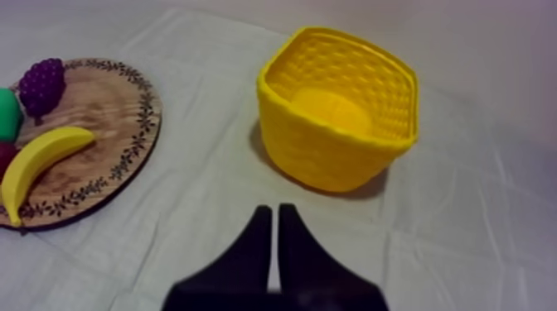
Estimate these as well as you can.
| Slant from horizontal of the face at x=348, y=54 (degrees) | 84 |
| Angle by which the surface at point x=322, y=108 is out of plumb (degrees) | 85 |
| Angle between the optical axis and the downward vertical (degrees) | 42 |
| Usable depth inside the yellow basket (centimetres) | 10.7 |
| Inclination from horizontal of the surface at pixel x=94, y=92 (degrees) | 6 |
